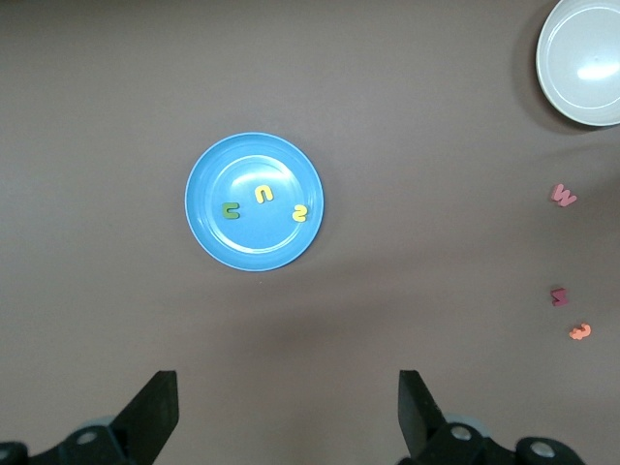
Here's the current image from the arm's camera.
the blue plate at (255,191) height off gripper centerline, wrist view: Up: 4 inches
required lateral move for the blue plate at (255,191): Left
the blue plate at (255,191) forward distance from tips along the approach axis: 16 inches
